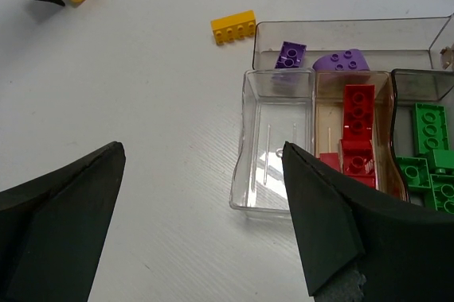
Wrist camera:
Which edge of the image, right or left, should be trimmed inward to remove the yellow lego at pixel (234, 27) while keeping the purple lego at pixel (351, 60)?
Left.
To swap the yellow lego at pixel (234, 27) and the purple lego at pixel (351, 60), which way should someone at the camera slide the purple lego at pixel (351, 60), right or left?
Left.
